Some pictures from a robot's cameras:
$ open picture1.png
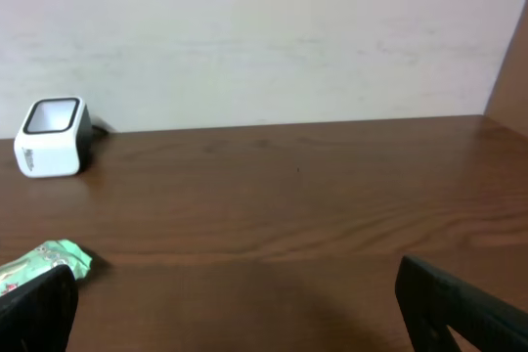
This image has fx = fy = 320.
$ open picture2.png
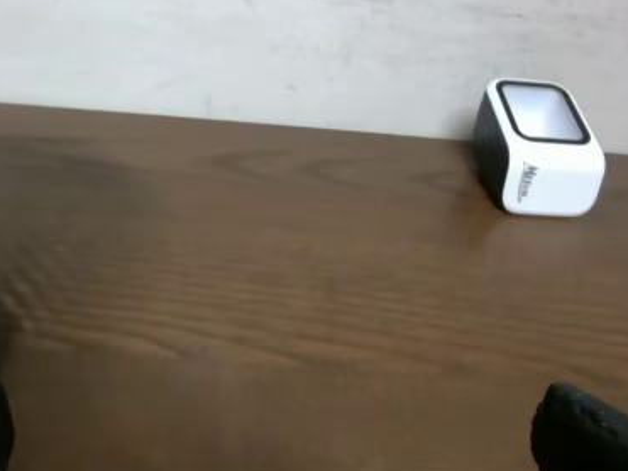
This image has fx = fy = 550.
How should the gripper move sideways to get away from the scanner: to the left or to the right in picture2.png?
left
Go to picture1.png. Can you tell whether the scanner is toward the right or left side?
left
